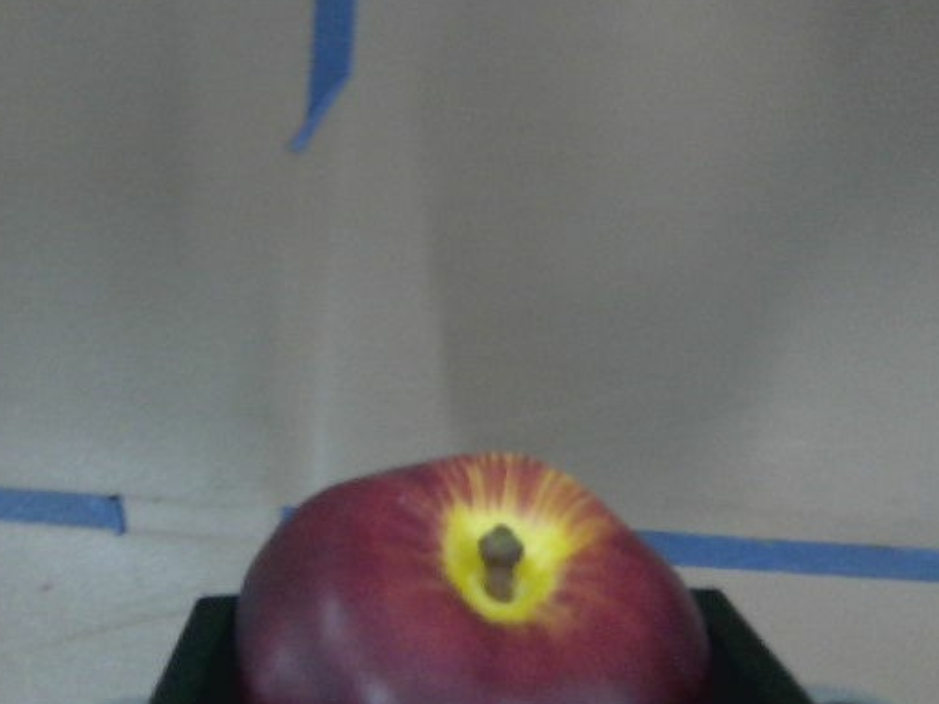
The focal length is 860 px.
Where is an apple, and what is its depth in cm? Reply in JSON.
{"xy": [444, 608], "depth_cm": 11.8}
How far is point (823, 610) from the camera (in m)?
0.234
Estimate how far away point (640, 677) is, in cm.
11.7
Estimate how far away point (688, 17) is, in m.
0.197
